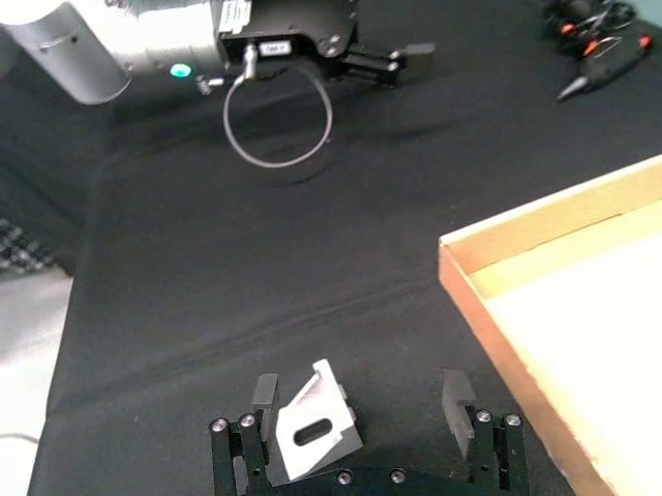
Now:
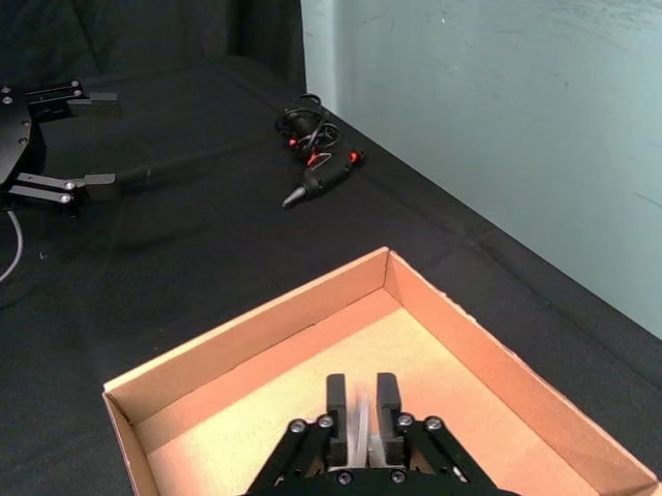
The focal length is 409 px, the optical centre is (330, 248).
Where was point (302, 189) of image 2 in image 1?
[584, 79]
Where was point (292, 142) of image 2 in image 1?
[567, 28]
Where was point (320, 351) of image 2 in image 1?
[632, 241]
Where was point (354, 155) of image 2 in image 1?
[644, 40]
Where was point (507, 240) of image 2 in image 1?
out of view
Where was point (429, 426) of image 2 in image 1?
on the gripper
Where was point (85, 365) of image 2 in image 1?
[390, 229]
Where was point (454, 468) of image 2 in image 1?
on the gripper
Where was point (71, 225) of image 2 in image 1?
[345, 114]
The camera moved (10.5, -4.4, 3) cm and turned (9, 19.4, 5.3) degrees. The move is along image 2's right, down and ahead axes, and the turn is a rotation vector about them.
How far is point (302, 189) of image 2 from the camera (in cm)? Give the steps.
Match in image 1: (584, 79)
Lens distortion: small
Without the rotation = (584, 79) rotated by (-9, -19.4, -5.3) degrees = (402, 153)
Parallax in x = 402 − 302 = 100 px
Pixels from centre = 402 − 330 = 72 px
Depth = (focal length × move right − pixels from centre × move ahead) ÷ parallax = (409 × 10.5 − 72 × 3) ÷ 100 = (4294.5 − 216) ÷ 100 = 4078.5 ÷ 100 = 40.8 cm
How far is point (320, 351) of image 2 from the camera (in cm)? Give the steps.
Match in image 1: (632, 241)
Lens distortion: small
Without the rotation = (632, 241) rotated by (-9, -19.4, -5.3) degrees = (457, 284)
Parallax in x = 457 − 320 = 137 px
Pixels from centre = 457 − 330 = 127 px
Depth = (focal length × move right − pixels from centre × move ahead) ÷ parallax = (409 × 10.5 − 127 × 3) ÷ 137 = (4294.5 − 381) ÷ 137 = 3913.5 ÷ 137 = 28.6 cm
